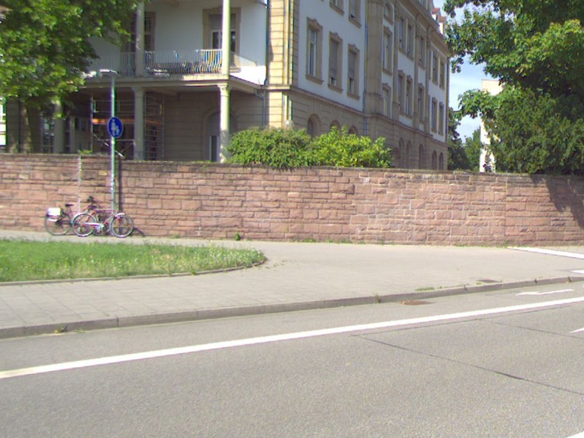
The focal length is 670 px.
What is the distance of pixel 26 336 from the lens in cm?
810

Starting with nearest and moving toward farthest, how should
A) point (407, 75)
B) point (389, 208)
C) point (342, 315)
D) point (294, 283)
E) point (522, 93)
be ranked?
point (342, 315) < point (294, 283) < point (389, 208) < point (522, 93) < point (407, 75)

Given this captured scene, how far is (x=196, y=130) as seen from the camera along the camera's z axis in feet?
113

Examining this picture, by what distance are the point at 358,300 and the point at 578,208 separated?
14.1 m

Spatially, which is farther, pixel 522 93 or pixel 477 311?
pixel 522 93

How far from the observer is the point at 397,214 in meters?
20.3

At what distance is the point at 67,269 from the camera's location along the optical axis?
37.8 ft

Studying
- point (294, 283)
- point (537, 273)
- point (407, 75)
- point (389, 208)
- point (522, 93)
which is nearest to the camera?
point (294, 283)

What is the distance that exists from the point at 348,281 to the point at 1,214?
14323 millimetres

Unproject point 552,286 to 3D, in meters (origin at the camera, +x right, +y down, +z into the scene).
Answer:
(4.97, 1.25, 12.24)

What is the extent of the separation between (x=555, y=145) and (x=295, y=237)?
8804mm

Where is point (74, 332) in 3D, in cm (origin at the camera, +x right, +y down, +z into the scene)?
(-242, 124, 823)

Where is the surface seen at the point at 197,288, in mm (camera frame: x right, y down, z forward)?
(-1404, 1029, 10896)

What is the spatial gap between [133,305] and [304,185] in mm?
11313

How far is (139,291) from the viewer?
10495mm

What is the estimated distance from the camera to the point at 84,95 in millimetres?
37061

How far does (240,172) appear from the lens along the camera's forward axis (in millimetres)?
20376

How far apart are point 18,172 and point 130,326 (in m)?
15.0

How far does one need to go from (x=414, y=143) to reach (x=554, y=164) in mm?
30277

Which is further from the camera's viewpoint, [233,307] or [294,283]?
[294,283]

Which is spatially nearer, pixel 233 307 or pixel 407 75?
pixel 233 307

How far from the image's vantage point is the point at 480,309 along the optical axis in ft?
31.5

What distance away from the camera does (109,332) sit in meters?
8.33
